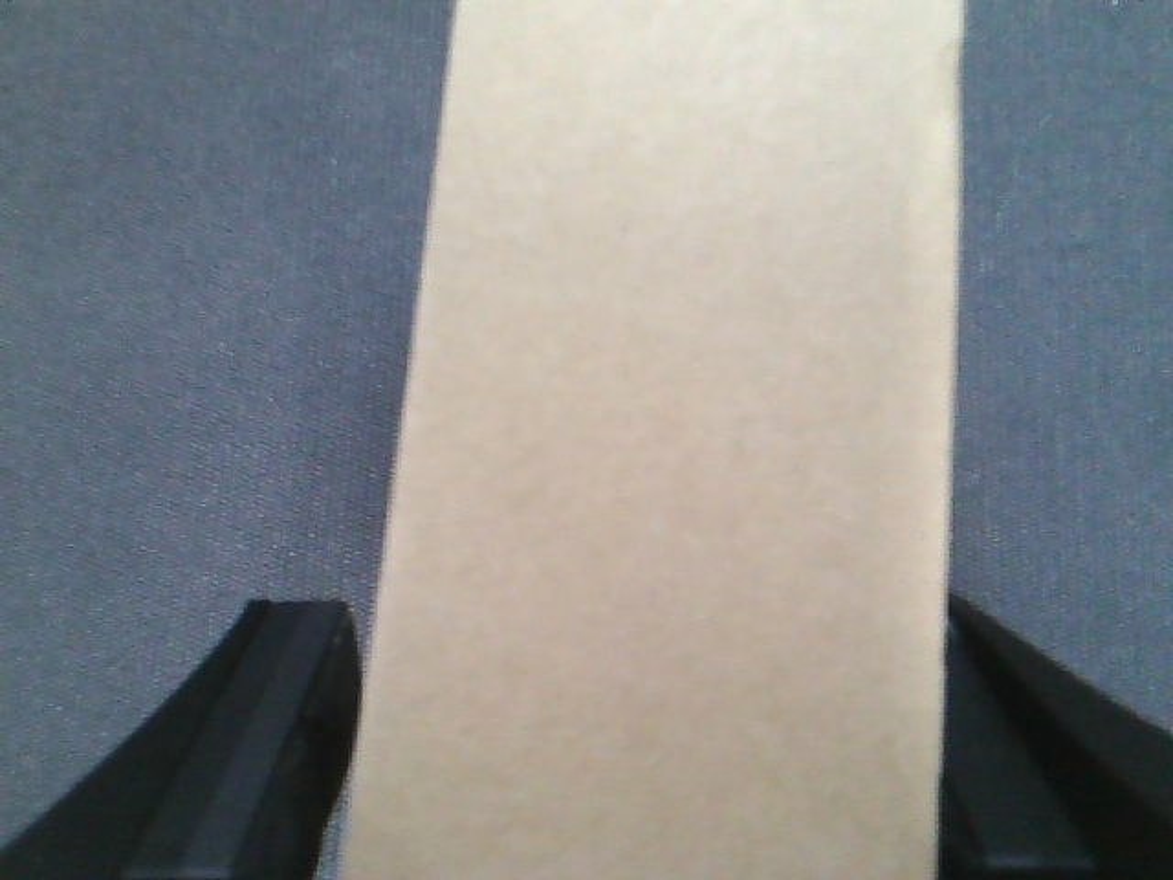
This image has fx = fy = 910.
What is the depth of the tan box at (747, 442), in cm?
7.5
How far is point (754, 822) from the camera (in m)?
0.069
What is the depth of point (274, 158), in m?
0.260
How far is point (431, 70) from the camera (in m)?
0.247
